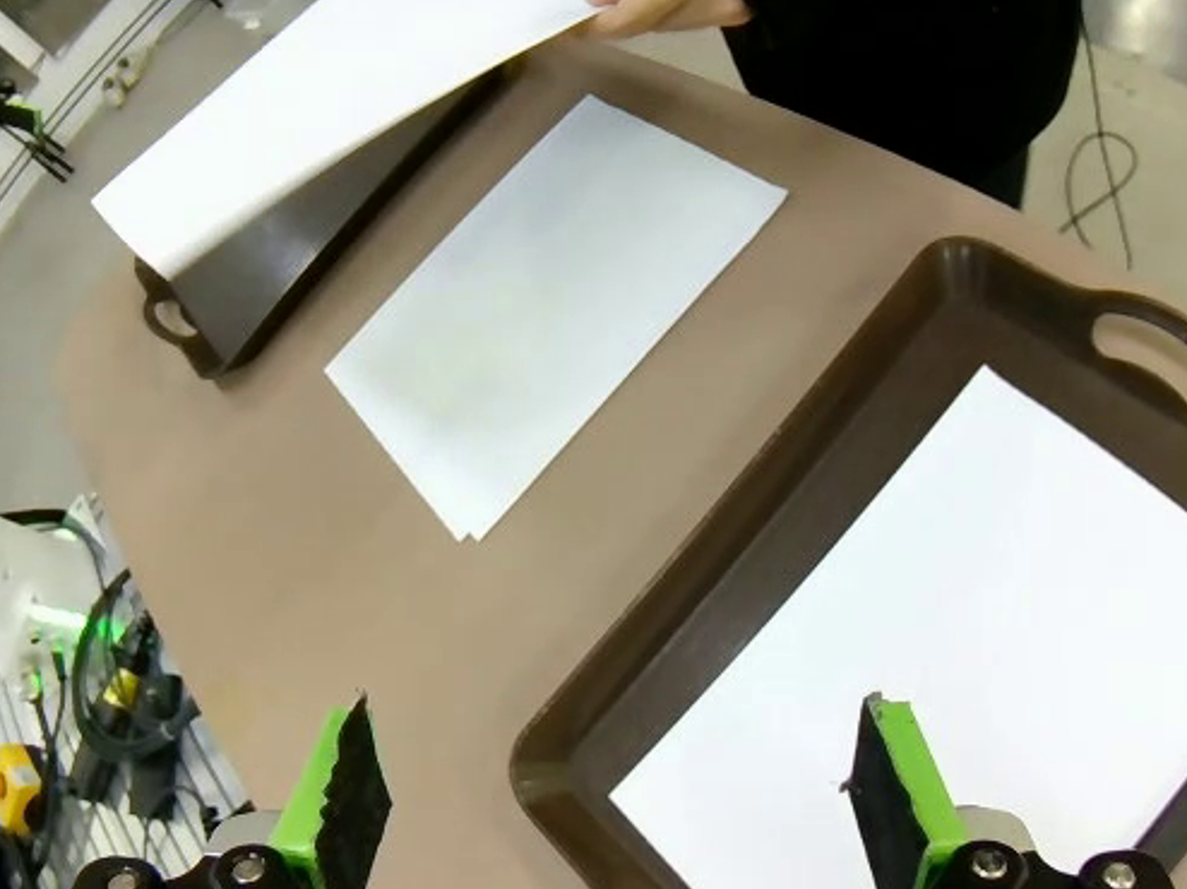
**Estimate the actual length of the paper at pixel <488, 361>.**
Roughly 11.8 inches.

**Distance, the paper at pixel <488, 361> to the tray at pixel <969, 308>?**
Roughly 12.2 inches.

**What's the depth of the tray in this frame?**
Roughly 17.6 inches.

